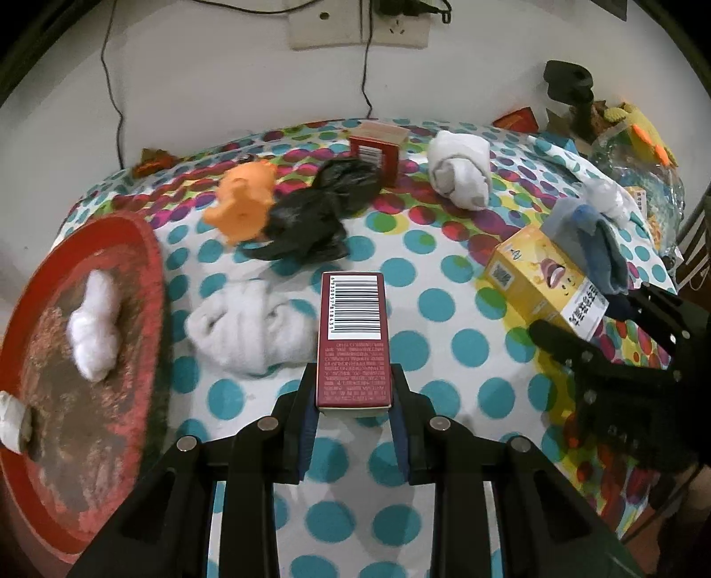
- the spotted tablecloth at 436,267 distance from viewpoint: 181 mm
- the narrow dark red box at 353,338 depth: 111 mm
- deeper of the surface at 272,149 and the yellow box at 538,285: The surface at 272,149
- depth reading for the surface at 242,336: 123 mm
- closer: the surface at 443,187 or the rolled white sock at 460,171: The rolled white sock at 460,171
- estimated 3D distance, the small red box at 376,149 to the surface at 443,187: 64 mm
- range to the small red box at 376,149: 200 mm
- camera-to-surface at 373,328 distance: 113 mm
